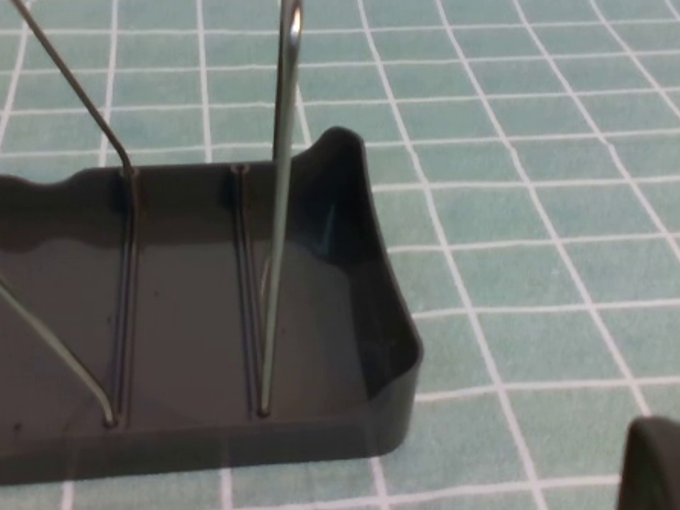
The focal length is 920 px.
I'd like to know the distance between the surface at (58, 9) and the rack near (341, 401). Give it in cm. 32.9 centimetres.
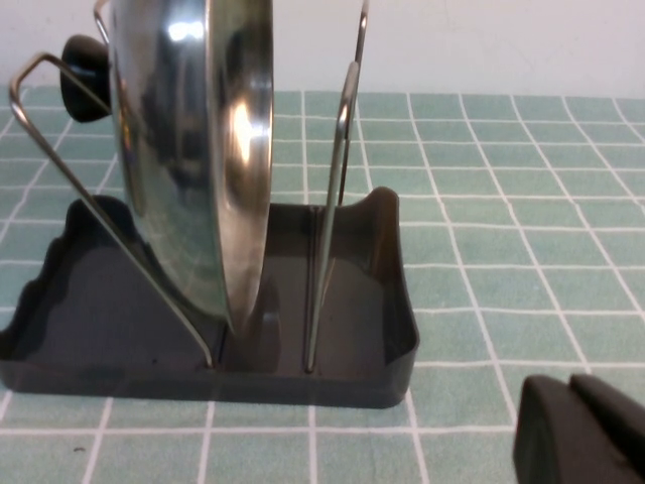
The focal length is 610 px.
I'd like to know the distance between the pot lid near (192, 151) and the black round knob near (86, 66). Give it in cm. 8.8 centimetres.
